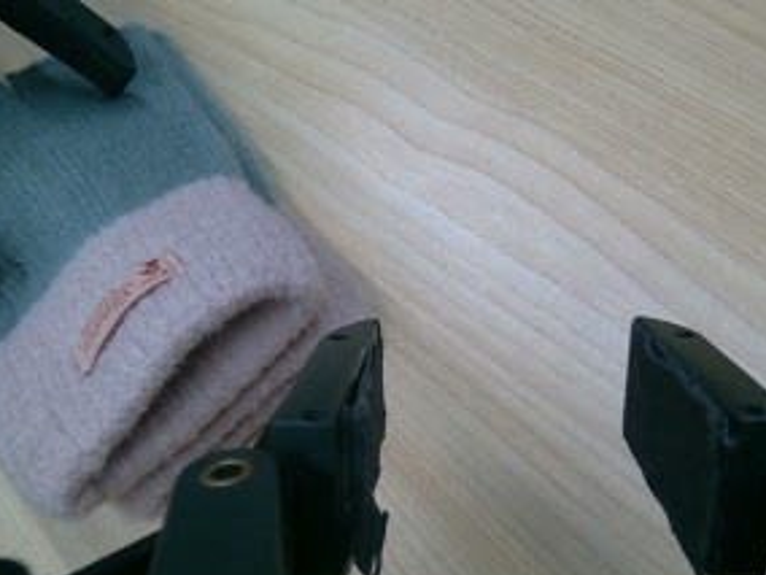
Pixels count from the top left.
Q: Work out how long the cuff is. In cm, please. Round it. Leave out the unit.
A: 8
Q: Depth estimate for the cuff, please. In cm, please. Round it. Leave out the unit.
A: 12
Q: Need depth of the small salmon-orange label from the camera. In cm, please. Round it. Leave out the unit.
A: 13
